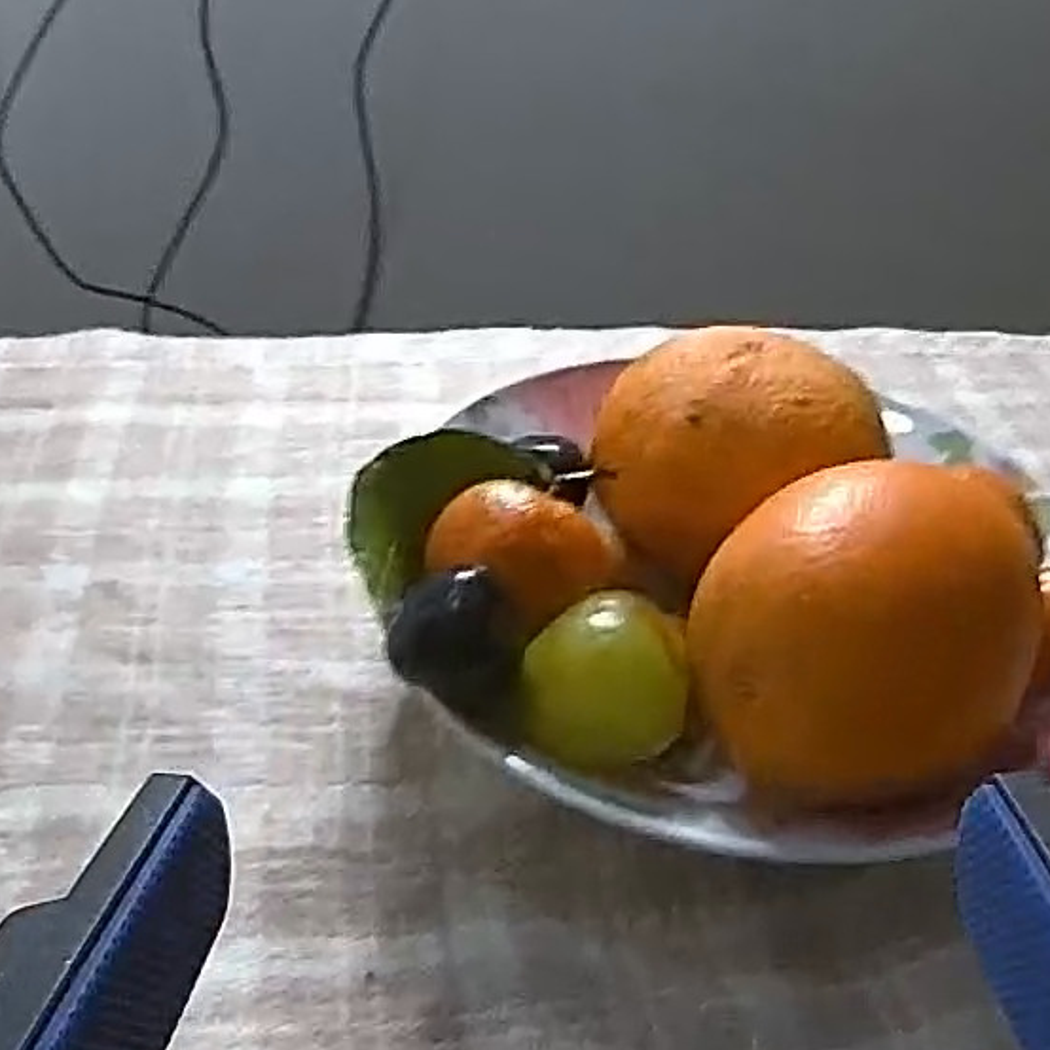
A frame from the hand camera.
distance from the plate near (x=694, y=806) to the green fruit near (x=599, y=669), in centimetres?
3.1 cm

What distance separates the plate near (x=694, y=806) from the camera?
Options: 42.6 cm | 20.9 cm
20.9 cm

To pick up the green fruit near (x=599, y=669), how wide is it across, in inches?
1.2 in

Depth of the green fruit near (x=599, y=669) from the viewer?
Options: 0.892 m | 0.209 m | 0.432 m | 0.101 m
0.209 m

